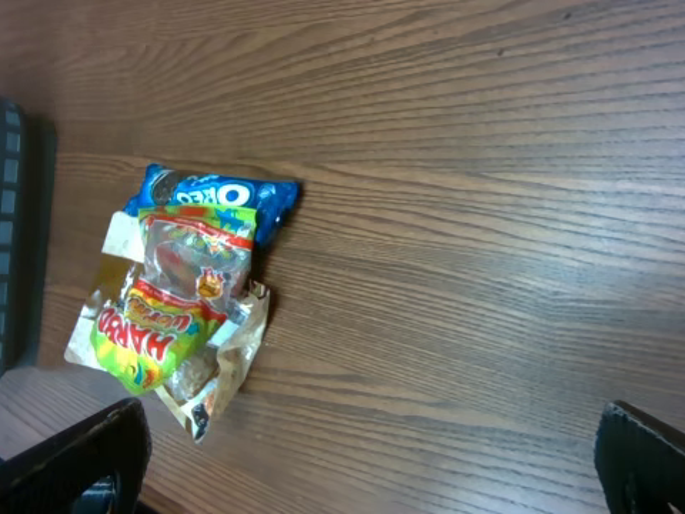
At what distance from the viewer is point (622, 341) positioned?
270 mm

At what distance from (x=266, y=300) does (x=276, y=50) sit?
0.738ft

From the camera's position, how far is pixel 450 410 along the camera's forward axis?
32.7 cm

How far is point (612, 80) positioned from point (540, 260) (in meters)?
0.12

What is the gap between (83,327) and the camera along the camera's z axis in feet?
1.55

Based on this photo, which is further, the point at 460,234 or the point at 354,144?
the point at 354,144

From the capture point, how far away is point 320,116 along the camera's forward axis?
39.3cm

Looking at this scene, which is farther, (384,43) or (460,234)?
(384,43)

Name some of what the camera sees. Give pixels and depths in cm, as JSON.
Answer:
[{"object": "green Haribo bag", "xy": [146, 336], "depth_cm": 36.2}]

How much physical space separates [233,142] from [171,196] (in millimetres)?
76

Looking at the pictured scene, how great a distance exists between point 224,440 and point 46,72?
54.0 cm

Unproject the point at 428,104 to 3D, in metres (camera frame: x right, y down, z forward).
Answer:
(0.065, -0.113, 0.341)

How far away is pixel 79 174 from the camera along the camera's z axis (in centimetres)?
58.4

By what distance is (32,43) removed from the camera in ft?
2.15

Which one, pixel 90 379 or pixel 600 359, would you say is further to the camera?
pixel 90 379

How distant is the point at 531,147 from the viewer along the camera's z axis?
301 mm

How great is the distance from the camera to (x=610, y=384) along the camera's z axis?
0.27m

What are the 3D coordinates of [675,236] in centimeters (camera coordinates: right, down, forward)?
(19.5, -1.2, 25.7)
